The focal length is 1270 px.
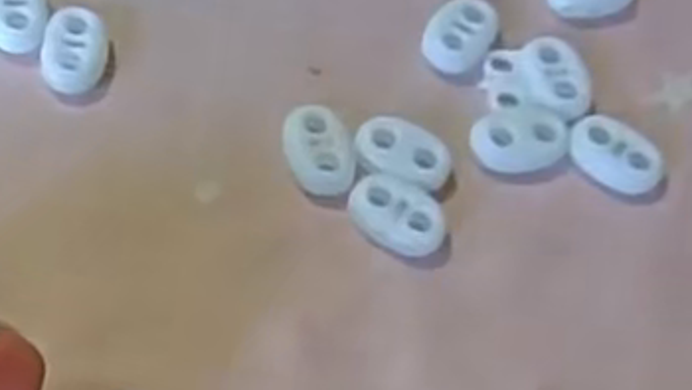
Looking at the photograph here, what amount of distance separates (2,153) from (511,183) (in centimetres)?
11.6

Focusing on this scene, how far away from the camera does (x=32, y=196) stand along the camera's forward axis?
27.5 cm

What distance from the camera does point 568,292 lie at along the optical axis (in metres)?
0.288

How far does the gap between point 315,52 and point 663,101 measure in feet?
0.271

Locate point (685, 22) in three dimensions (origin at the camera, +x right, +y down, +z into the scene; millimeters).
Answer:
(82, -42, 331)

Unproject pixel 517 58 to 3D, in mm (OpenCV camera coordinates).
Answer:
(40, -32, 314)

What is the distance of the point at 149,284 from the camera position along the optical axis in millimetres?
270

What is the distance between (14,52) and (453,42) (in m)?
0.104

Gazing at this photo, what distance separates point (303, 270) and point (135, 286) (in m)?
0.037

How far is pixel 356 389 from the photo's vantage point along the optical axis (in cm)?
26.6

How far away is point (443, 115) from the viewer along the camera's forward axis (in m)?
0.305

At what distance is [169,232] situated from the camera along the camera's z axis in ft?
0.910

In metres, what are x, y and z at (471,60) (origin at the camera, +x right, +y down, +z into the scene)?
(0.029, -0.032, 0.312)

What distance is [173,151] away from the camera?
28.7 cm

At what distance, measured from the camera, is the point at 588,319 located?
0.285 m

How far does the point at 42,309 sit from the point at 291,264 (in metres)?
0.055

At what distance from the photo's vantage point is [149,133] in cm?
28.9

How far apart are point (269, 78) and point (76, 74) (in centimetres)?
4.6
